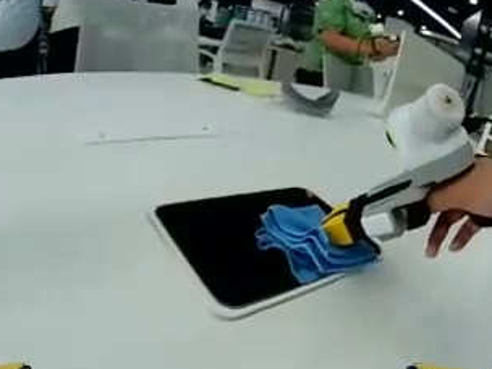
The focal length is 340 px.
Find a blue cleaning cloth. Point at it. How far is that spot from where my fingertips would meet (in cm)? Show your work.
Where the fingertips would meet: at (202, 351), depth ~ 12.4 cm
Blue cleaning cloth: at (292, 229), depth ~ 35.9 cm
Ahead = object depth - fingertip depth = 35.9 - 12.4 = 23.5 cm
Right of the fingertips ~ 9.1 cm
Down from the fingertips ~ -4.0 cm
Total distance = sqrt(ahead**2 + right**2 + down**2) = sqrt(23.5**2 + 9.1**2 + (-4.0)**2) = 25.5 cm
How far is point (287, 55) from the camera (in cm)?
435.7
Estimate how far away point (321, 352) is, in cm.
25.3
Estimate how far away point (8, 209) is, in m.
0.34
